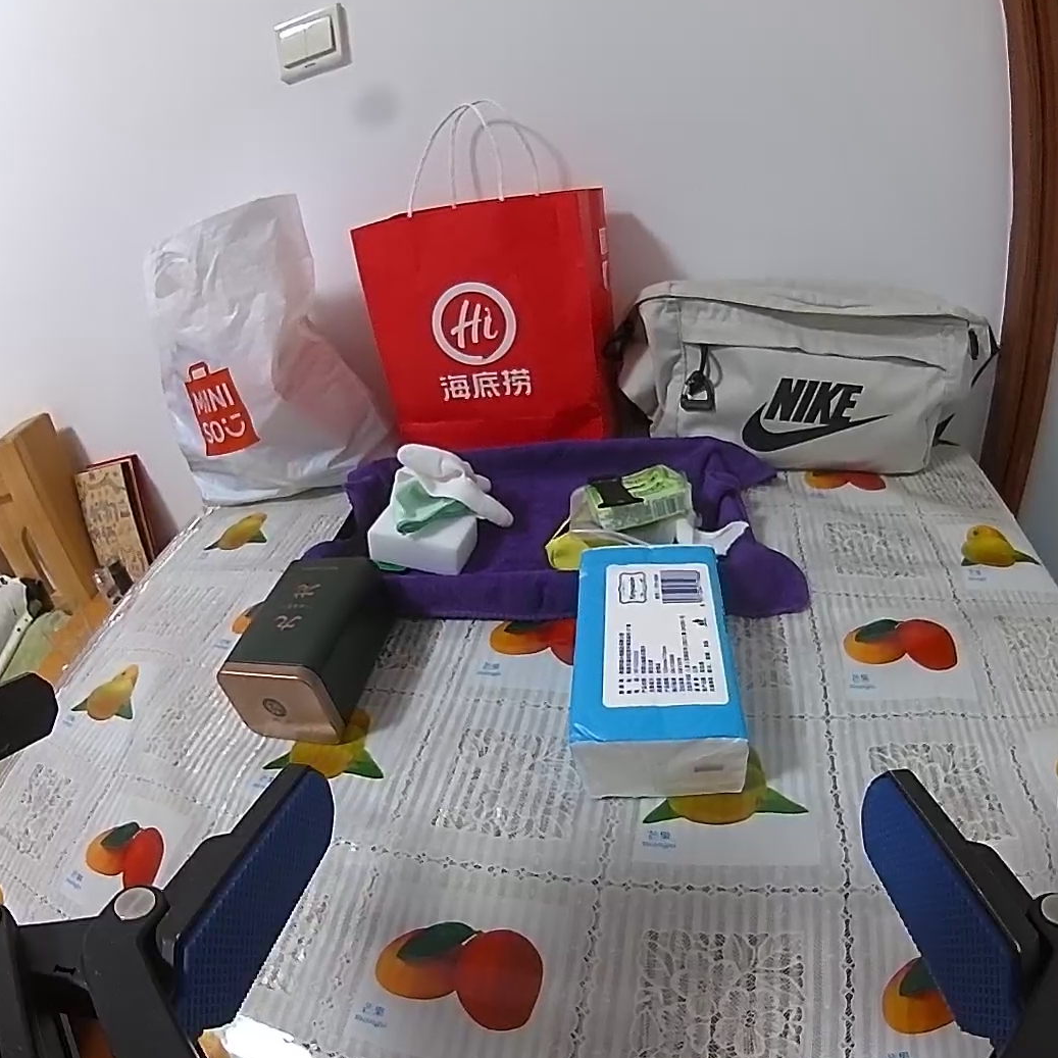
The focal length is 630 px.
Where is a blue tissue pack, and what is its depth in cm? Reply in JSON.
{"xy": [656, 714], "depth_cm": 30.7}
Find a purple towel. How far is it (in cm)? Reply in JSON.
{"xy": [509, 581], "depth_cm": 43.7}
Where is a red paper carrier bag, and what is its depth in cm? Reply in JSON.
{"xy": [486, 299], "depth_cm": 54.0}
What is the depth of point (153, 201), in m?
0.560
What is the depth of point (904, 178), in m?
0.521
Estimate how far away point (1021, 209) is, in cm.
49.2
